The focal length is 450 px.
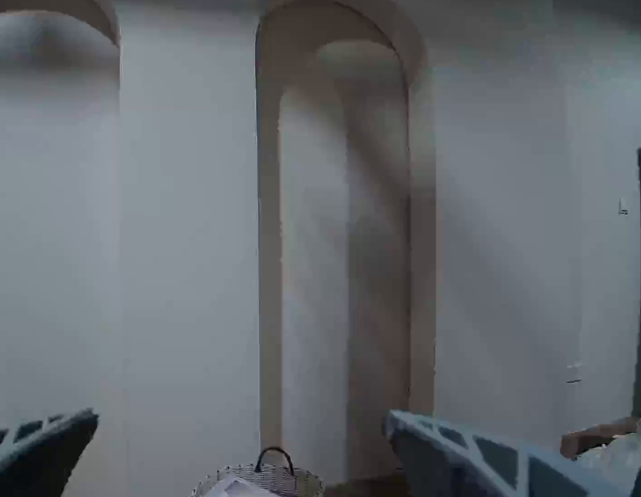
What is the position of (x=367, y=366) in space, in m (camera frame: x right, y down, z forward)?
(0.233, 0.545, 2.074)

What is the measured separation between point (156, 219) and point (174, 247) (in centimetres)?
11.8

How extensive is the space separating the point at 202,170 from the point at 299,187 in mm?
503

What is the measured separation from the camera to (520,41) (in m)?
2.31

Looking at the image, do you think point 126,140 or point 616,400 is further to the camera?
point 616,400

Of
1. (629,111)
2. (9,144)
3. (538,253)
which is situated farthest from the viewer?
(629,111)

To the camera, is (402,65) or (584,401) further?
(584,401)

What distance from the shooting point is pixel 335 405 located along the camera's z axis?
78.67 inches

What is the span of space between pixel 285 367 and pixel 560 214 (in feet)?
5.24

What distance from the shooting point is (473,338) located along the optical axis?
2.08 meters

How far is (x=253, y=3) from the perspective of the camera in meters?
1.71

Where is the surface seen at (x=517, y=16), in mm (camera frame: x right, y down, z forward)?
(1031, -1196, 2320)

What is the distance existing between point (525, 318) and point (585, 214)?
1001 mm

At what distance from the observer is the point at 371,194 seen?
83.16 inches

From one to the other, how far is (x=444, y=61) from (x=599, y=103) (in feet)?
4.96

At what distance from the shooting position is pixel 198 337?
156.9 cm

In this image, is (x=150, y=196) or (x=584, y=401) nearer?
(x=150, y=196)

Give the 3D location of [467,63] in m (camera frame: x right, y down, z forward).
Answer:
(0.692, -0.859, 2.141)

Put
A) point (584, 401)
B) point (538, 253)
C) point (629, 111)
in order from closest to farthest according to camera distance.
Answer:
point (538, 253) → point (584, 401) → point (629, 111)

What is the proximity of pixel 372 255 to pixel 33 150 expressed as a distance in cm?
150.0

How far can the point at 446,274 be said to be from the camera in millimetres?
2023

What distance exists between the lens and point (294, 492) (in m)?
1.34

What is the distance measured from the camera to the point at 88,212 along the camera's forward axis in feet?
5.20
